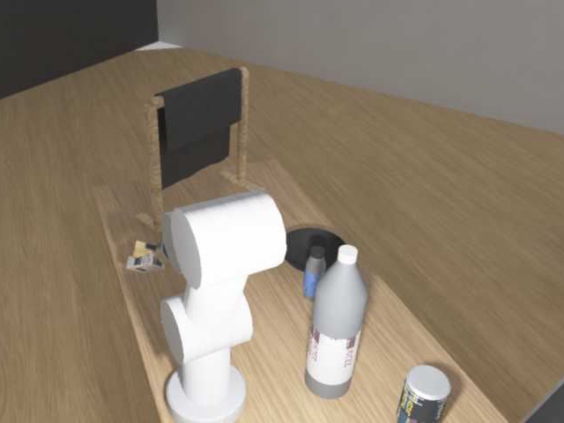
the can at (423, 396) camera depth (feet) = 3.0
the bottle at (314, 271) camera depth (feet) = 4.0
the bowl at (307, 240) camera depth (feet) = 4.7
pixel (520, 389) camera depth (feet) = 6.9
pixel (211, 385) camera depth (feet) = 3.1
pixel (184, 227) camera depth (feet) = 2.3
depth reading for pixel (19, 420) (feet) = 6.1
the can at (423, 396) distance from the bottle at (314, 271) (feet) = 1.2
